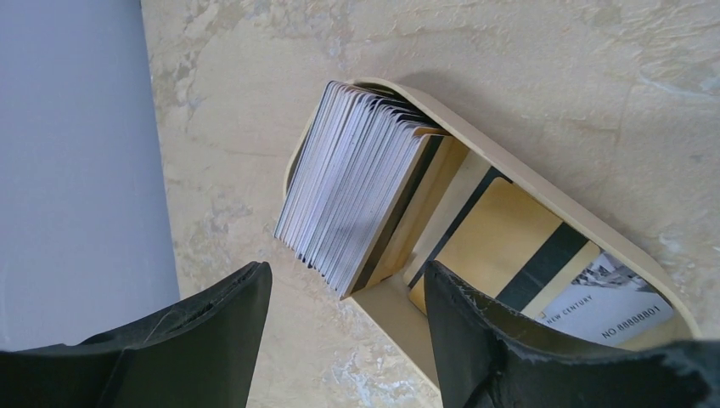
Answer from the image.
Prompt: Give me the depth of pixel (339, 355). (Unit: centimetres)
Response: 26.1 centimeters.

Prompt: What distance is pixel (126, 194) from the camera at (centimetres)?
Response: 36.2 centimeters.

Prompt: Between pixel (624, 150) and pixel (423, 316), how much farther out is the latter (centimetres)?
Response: 5.3 centimeters.

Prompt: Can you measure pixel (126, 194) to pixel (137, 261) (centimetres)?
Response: 7.0 centimeters.

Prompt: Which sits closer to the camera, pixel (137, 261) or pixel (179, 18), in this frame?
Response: Pixel (179, 18).

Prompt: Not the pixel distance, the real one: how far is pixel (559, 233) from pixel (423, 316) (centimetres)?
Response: 8.5 centimeters.

